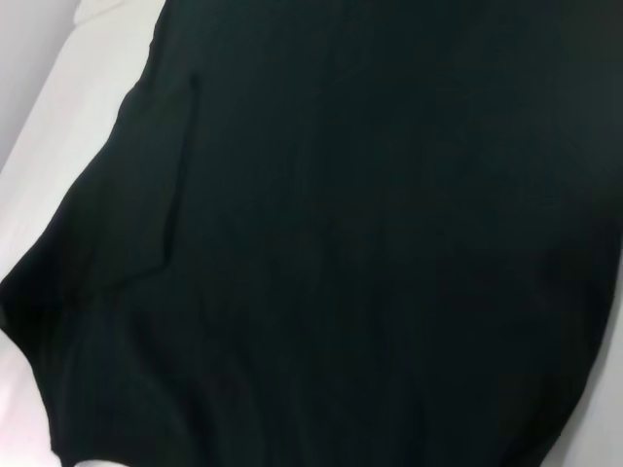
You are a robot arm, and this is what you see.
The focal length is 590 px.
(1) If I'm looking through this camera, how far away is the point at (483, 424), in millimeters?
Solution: 226 millimeters
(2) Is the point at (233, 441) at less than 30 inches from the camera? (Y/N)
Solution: Y
